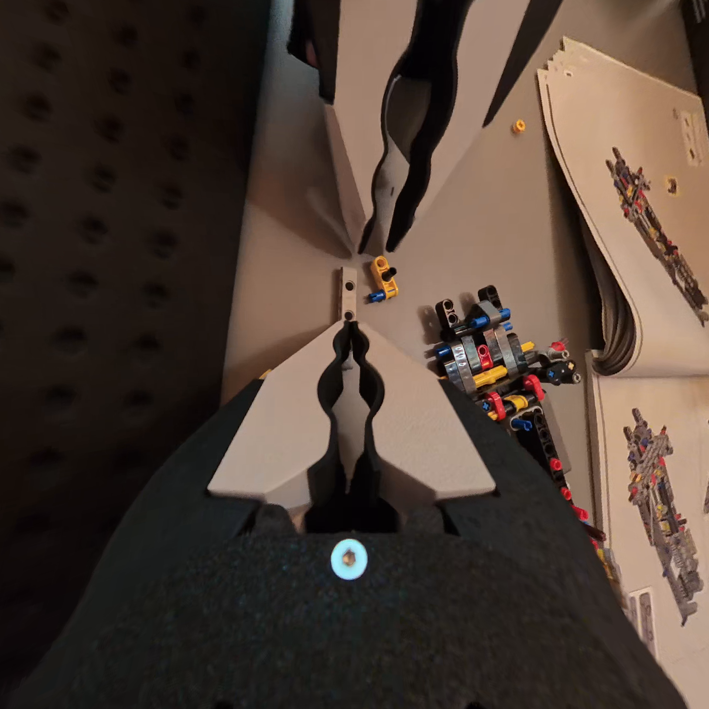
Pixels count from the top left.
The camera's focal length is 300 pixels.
Prompt: Which of the two, the grey beam located at (348, 293) or the open instruction booklet located at (633, 192), is further from the camera?
Response: open instruction booklet

Prompt: Which of the two, the surface at (661, 7) or the surface at (263, 339), is further from the camera?
Response: surface at (661, 7)

Prompt: Which of the two, the surface at (536, 142) or the surface at (222, 486), is further from the camera?
Response: surface at (536, 142)

